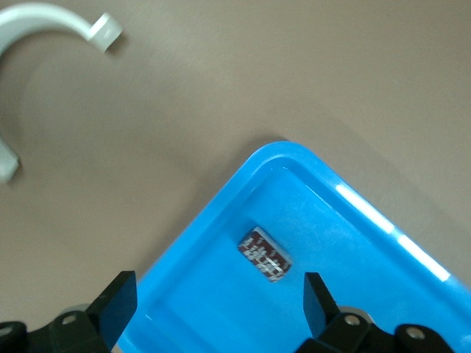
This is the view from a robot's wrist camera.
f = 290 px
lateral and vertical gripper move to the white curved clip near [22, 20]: left: 0.187 m, then up: 0.199 m
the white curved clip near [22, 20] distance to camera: 0.261 m
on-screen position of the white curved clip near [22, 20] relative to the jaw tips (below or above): above
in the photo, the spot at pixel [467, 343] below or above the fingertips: below
